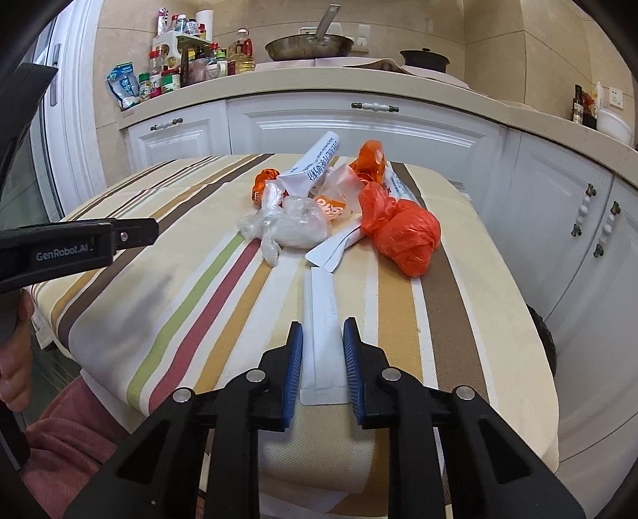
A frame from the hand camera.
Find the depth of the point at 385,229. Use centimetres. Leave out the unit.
16.9
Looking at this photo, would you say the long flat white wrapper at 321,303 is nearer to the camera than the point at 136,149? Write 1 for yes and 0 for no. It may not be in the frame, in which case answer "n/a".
1
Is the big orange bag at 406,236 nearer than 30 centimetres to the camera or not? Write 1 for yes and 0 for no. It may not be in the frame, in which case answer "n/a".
1
